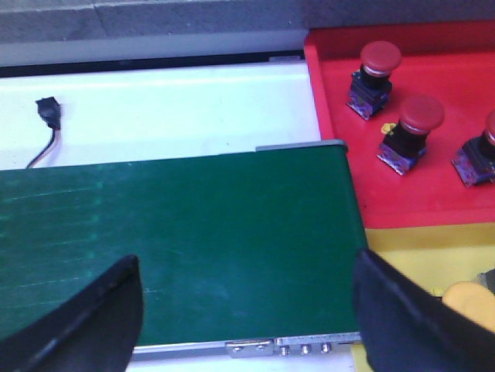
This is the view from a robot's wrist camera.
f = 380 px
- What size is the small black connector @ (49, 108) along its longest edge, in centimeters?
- Estimated 3.8 centimeters.
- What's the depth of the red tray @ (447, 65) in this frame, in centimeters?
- 45.1 centimeters or so.
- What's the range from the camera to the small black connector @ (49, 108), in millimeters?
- I'd estimate 427 millimeters.
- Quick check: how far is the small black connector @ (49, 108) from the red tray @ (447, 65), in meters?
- Somewhere around 0.459 meters.
